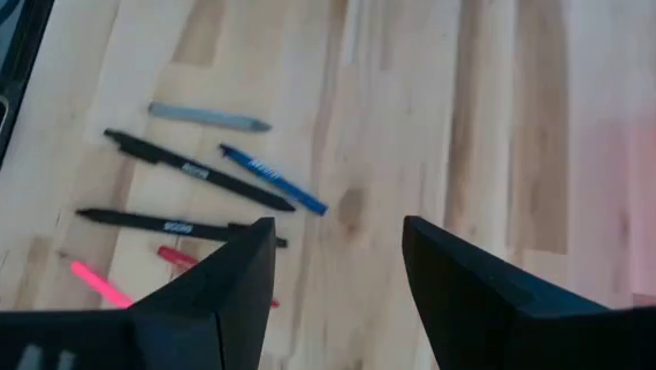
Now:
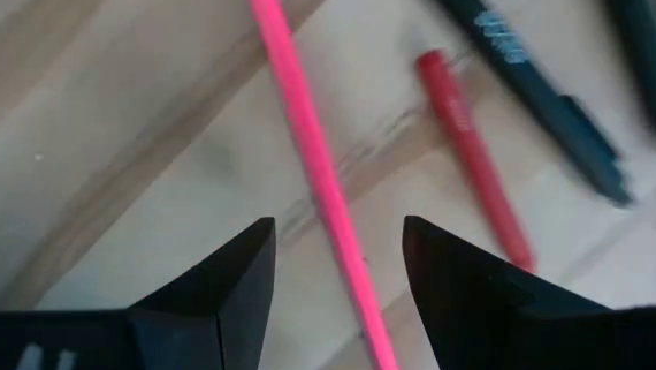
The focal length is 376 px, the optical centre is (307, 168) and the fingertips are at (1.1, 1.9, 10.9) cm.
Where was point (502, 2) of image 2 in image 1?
[175, 213]
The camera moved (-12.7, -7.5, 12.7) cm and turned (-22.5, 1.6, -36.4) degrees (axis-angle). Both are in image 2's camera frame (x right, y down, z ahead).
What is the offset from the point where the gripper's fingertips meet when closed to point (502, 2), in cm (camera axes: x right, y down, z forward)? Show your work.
Match in image 1: (175, 213)
Lens distortion: small
With the camera's turn undone = (175, 213) rotated by (22.5, -1.6, 36.4) degrees = (201, -28)
Disparity in x = 201 − 502 = -301 px
Pixels from centre = 201 − 307 = -106 px
Depth = (focal length × move right − pixels from centre × move ahead) ÷ disparity = (376 × (-12.7) − (-106) × 12.7) ÷ (-301) = (-4775.2 − (-1346.2)) ÷ (-301) = -3429 ÷ (-301) = 11.4 cm
Right of the camera = (x − centre x) × depth ÷ focal length = (502 − 307) × 11.4 ÷ 376 = 5.9 cm
Down from the camera = (y − centre y) × depth ÷ focal length = (2 − 168) × 11.4 ÷ 376 = -5.0 cm
From the fingertips = (right, down, depth) − fingertips = (5.9, -5.0, 11.4) − (1.1, 1.9, 10.9) = (4.8, -6.9, 0.5) cm
Between the fingers? no
